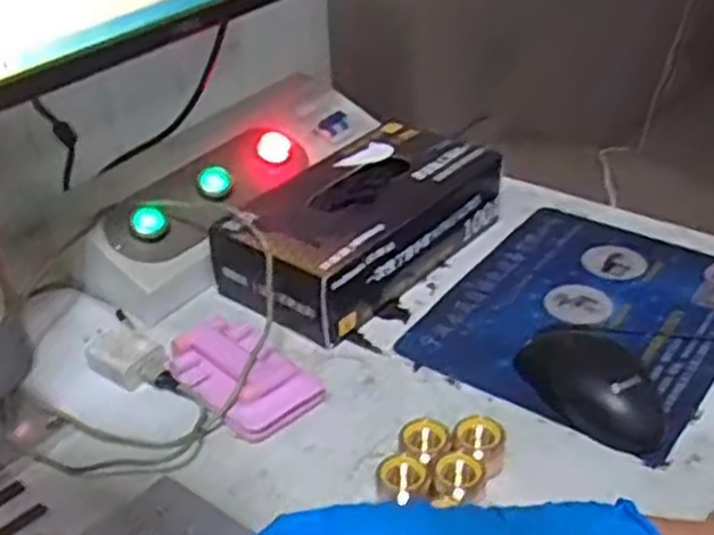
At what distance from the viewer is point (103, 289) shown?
0.667 meters

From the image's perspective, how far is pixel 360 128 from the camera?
83.1 centimetres

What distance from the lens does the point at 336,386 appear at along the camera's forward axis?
1.897 ft

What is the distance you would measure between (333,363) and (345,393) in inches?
1.14

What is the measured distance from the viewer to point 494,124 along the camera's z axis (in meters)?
1.255

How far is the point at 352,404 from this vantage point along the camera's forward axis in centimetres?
56.8

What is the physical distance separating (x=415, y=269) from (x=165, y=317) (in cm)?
20.1

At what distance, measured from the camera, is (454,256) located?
2.332ft

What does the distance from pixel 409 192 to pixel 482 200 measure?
7.0cm

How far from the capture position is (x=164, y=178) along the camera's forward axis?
715 millimetres

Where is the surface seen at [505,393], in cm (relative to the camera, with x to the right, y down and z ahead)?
(9.9, 8.5, 57.3)

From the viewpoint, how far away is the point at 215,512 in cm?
49.0

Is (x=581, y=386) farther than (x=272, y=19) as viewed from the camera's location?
No

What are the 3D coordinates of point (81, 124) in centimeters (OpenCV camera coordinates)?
(-31.0, -16.0, 95.5)

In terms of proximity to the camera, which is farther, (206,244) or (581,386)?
(206,244)

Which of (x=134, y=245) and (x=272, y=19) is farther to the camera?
(x=272, y=19)

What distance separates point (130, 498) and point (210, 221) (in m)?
0.249

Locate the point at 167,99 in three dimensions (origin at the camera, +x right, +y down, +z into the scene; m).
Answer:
(-0.209, -0.185, 0.944)

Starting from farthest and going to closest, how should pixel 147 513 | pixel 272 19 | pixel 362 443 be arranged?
pixel 272 19, pixel 362 443, pixel 147 513

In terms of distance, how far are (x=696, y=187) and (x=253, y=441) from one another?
2.510ft

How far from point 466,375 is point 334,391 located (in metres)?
0.093

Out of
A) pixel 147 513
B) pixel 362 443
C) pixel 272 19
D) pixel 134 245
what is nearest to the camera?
pixel 147 513

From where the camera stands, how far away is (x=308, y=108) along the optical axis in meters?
0.843
